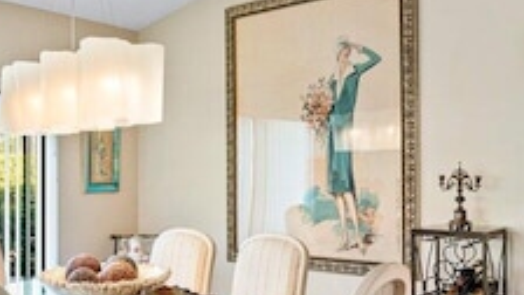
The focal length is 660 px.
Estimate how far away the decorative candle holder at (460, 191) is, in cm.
331.4
